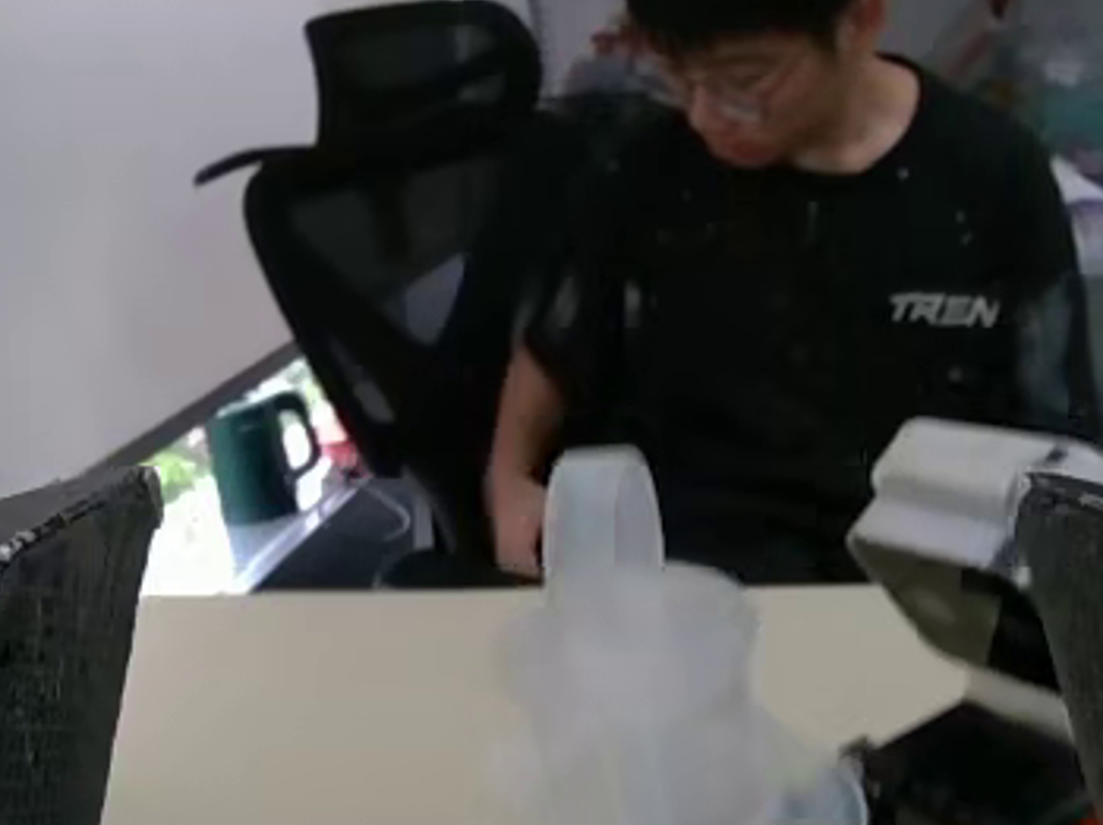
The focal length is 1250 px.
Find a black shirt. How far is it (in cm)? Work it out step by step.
Location: (748, 322)
Edges: (559, 382), (1081, 290)
Span in pixels = √((1081 − 559)² + (382 − 290)²) = 530 px
Physical span ≈ 41.3 cm
Distance from the camera = focal length × physical span / span in pixels = 1250 × 41.3 / 530 = 97.4 cm
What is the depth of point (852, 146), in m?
0.941
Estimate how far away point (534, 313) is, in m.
1.065
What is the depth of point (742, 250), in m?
0.983
